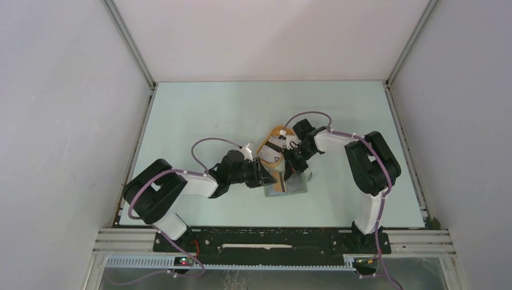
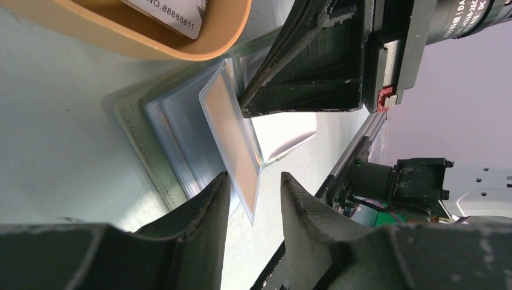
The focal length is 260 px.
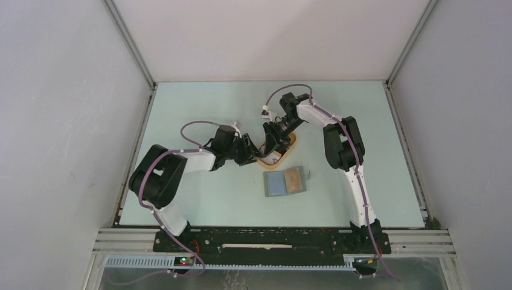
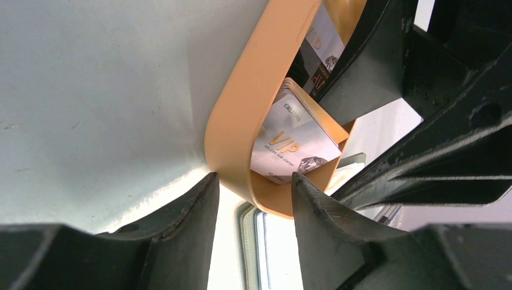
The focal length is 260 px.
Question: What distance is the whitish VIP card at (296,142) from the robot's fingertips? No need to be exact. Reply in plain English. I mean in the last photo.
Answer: The whitish VIP card at (296,142) sits 38 millimeters from the gripper's fingertips.

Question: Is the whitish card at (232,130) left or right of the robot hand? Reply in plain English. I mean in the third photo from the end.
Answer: To center on the whitish card at (232,130), the arm must translate left.

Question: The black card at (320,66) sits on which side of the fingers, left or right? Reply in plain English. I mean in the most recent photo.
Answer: Measured against the claw, the black card at (320,66) lies right.

